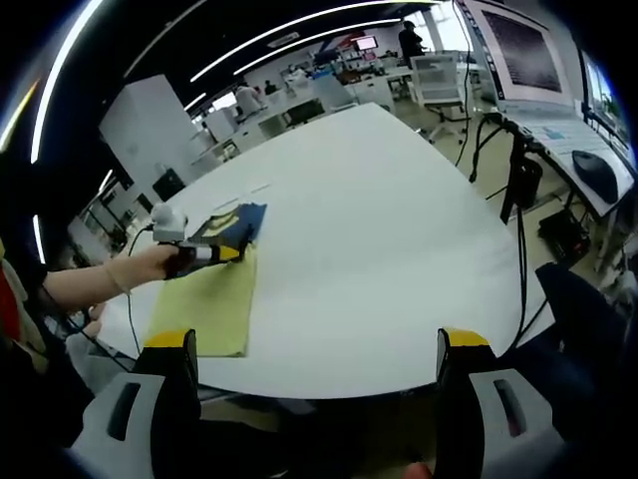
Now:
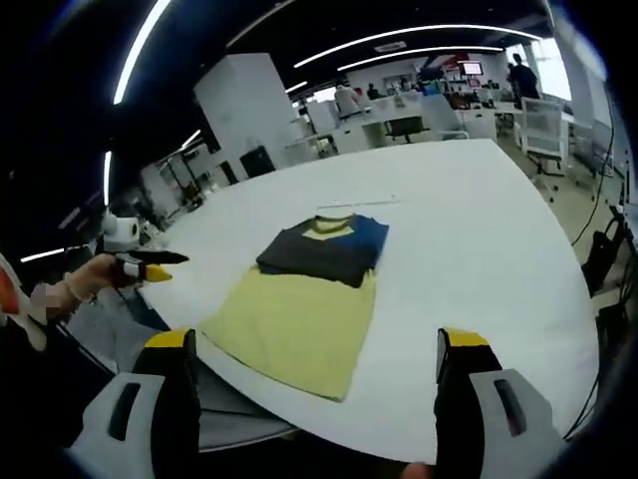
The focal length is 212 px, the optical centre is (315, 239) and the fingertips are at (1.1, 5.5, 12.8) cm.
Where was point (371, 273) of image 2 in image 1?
[250, 247]
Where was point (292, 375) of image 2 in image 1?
[206, 348]
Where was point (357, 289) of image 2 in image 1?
[241, 264]
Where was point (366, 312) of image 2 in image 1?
[250, 281]
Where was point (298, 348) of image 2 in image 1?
[206, 325]
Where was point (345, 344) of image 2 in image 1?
[237, 311]
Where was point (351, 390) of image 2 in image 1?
[250, 345]
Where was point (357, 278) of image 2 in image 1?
[241, 255]
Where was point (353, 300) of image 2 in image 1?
[239, 274]
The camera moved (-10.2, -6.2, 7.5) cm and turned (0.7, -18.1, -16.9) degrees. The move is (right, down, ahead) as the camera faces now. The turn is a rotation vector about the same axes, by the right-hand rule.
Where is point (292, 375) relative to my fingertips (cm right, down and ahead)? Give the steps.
Same point in image 1: (206, 348)
Lens distortion: too large to triangulate
Estimated depth ≈ 27.7 cm
Right of the camera ≈ -3.6 cm
Down from the camera ≈ 21.2 cm
From the fingertips = (right, down, depth) − fingertips = (-3.6, 21.2, 27.7) − (1.1, 5.5, 12.8) = (-4.7, 15.7, 14.9) cm
Between the fingers? no
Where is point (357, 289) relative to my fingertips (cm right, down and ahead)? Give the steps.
Same point in image 1: (241, 264)
Lens distortion: too large to triangulate
Estimated depth ≈ 37.4 cm
Right of the camera ≈ 7.6 cm
Down from the camera ≈ 9.3 cm
From the fingertips = (right, down, depth) − fingertips = (7.6, 9.3, 37.4) − (1.1, 5.5, 12.8) = (6.5, 3.8, 24.6) cm
Between the fingers? no
